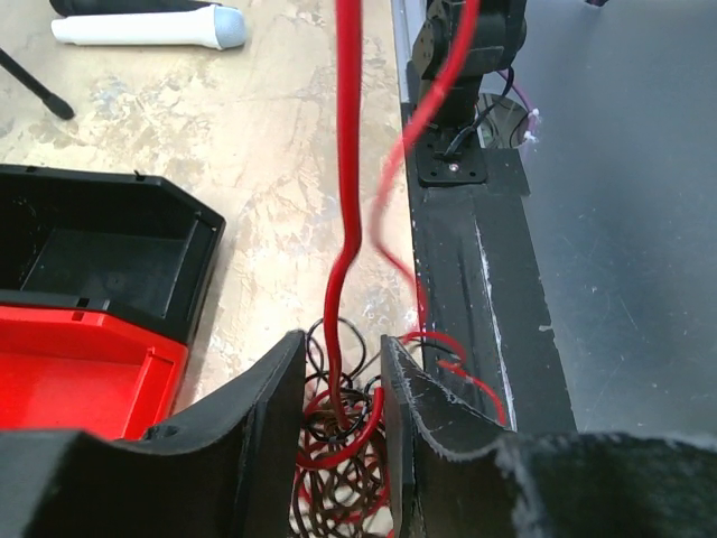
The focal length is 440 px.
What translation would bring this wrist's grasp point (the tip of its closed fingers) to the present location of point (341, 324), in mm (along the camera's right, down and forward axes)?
(-13, 20, 225)

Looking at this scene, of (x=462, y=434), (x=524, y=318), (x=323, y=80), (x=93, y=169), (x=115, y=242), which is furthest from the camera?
(x=323, y=80)

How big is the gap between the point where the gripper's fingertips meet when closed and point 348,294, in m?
0.240

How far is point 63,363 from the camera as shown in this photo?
346 mm

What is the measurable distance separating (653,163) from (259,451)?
536 mm

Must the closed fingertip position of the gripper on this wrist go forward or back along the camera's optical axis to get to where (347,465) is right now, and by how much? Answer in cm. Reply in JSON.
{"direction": "forward", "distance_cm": 16.0}

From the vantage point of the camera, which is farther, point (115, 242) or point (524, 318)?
point (115, 242)

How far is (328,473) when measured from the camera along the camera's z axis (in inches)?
12.08

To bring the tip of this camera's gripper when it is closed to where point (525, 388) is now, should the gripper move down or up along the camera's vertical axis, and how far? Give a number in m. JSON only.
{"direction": "down", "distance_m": 0.067}

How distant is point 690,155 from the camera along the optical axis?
18.76 inches

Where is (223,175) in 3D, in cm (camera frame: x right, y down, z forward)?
(-14.8, -10.1, 45.2)

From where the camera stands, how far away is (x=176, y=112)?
0.498 m

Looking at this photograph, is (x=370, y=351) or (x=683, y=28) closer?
(x=370, y=351)

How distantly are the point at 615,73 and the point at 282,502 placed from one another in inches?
25.04

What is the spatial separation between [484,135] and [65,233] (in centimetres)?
43.8

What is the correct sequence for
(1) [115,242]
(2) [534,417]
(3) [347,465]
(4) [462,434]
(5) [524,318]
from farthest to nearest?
(1) [115,242] > (5) [524,318] > (2) [534,417] > (3) [347,465] > (4) [462,434]

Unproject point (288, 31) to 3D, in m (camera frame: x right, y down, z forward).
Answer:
(-0.104, -0.323, 0.582)

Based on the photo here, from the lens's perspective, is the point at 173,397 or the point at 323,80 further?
the point at 323,80

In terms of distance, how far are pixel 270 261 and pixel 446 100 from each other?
24.0 cm

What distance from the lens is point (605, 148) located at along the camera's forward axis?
0.478 metres

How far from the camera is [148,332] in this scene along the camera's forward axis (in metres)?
0.308

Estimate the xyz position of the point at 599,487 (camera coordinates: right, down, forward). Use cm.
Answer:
(1.7, 1.5, 3.1)

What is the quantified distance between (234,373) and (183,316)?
6.1 centimetres

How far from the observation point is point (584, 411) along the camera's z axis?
0.335m

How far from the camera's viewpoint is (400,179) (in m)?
0.456

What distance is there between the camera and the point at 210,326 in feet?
1.208

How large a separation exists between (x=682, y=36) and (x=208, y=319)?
707 millimetres
